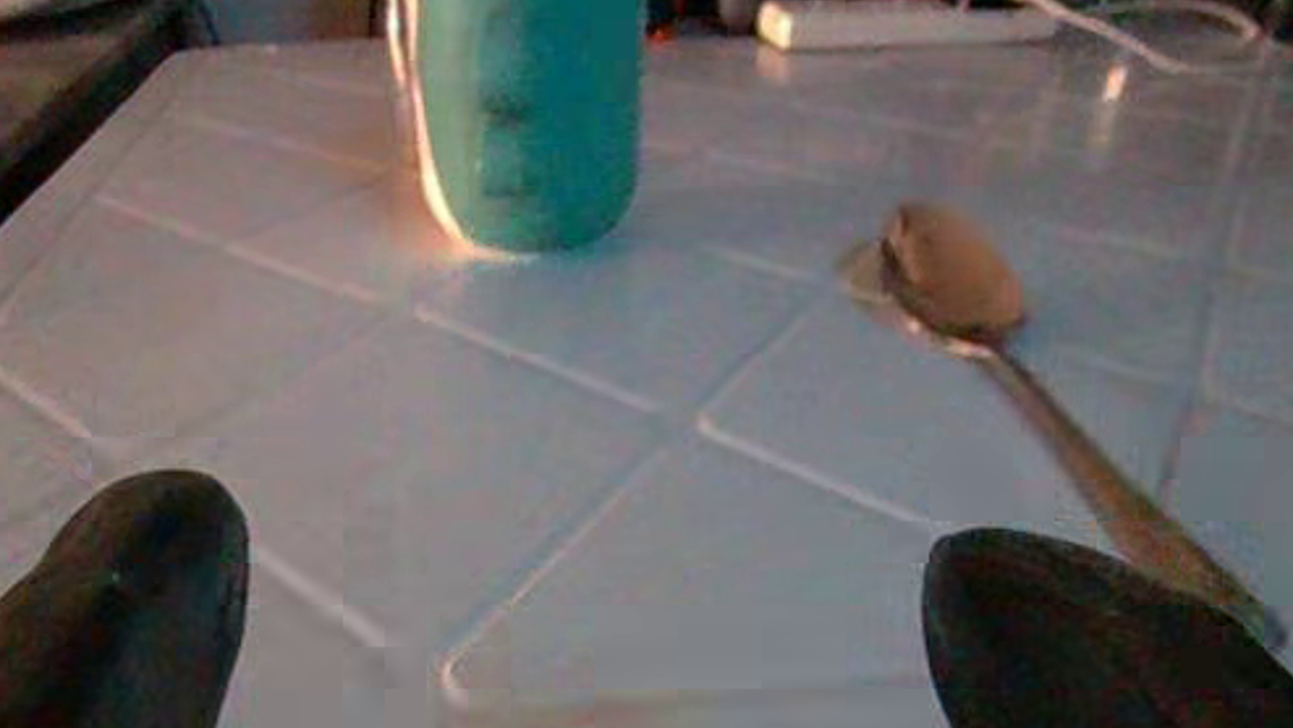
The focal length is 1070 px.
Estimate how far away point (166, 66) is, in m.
0.728
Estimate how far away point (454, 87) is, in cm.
33.0
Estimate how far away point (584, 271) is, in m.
0.363
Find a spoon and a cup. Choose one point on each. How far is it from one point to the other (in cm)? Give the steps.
Spoon: pixel (948, 281), depth ≈ 31.1 cm
Cup: pixel (530, 32), depth ≈ 31.1 cm
Gap across the image ≈ 14.3 cm
Depth gap = 31.1 - 31.1 = 0.0 cm
Distance = √(gap across the image² + depth gap²) = √(14.3² + 0.0²) = 14.3 cm
